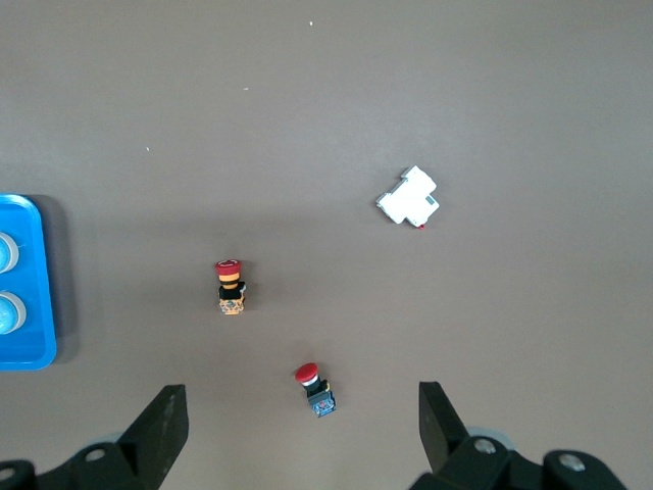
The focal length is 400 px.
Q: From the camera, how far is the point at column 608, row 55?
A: Close to 56.4 cm.
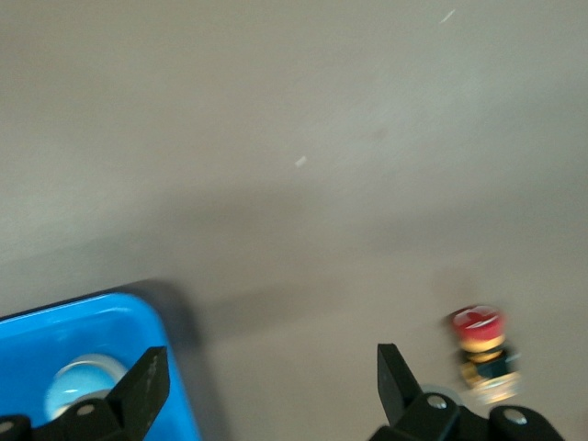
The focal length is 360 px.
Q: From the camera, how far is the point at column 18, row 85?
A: Close to 29.0 cm.
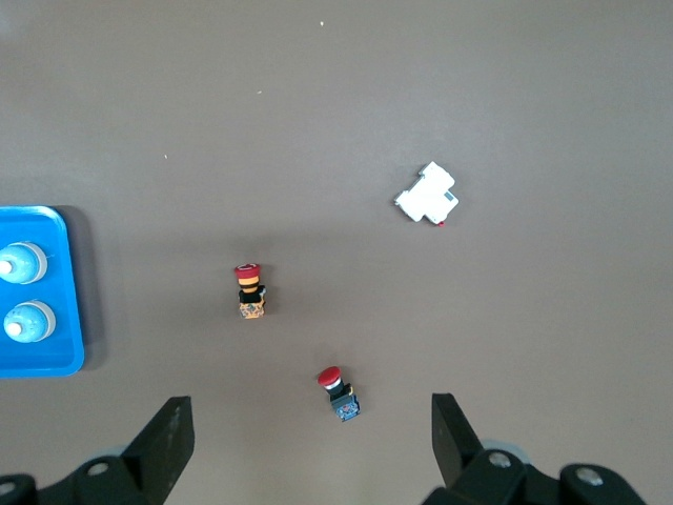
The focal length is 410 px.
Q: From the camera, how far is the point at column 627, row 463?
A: Close to 65.8 cm.
